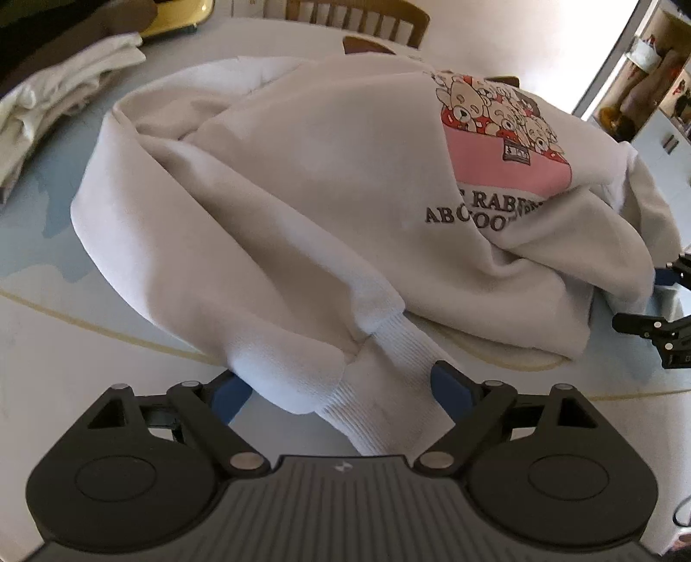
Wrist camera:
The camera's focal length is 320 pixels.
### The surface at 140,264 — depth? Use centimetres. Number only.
12.0

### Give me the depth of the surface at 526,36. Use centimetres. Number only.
76.3

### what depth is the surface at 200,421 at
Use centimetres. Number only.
7.3

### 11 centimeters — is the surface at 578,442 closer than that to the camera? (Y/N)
Y.

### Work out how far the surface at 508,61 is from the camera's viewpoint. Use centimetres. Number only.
88.1

